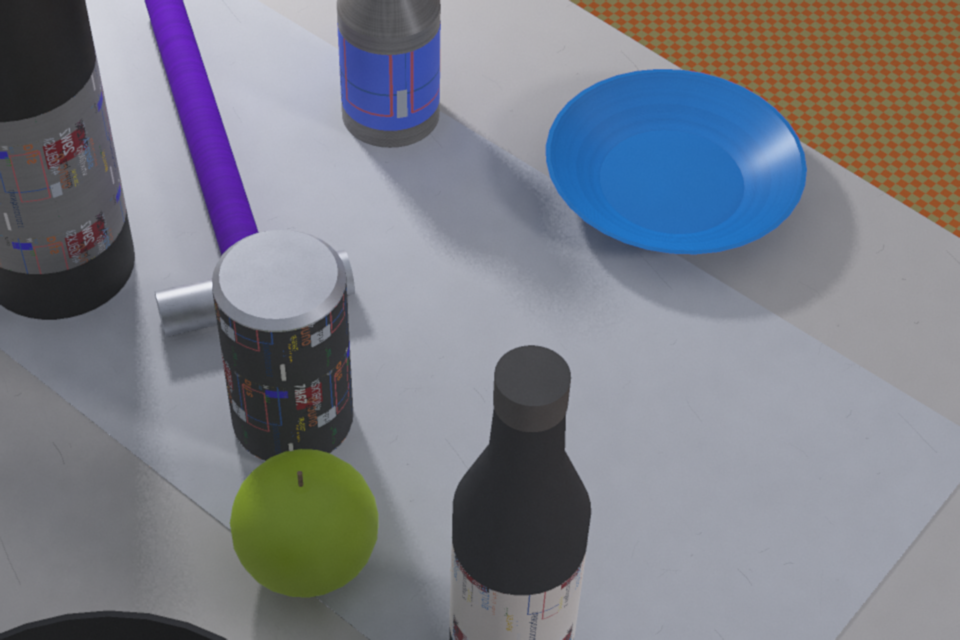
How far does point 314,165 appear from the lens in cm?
104.9

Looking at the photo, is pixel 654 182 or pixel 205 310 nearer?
pixel 205 310

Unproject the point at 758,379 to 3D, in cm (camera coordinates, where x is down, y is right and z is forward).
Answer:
(3.3, 15.7, 95.1)

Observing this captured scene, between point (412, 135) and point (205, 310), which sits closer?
point (205, 310)

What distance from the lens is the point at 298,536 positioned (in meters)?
0.806

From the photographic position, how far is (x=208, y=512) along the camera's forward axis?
0.885 metres

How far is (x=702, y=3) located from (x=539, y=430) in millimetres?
1556

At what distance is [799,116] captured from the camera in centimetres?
200.2

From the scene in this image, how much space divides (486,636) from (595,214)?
0.327 metres

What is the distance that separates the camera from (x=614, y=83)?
1.070 m

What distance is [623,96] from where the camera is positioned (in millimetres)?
1071

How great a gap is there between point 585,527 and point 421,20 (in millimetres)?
392

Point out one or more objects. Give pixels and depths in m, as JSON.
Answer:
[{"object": "bottle", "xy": [521, 512], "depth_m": 0.694}]

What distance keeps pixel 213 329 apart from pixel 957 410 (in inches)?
16.57

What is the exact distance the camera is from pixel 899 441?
92.6cm

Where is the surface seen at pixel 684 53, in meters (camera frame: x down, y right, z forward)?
(-0.326, 0.250, 2.068)

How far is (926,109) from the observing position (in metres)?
2.015

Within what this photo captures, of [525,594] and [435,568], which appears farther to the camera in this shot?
[435,568]
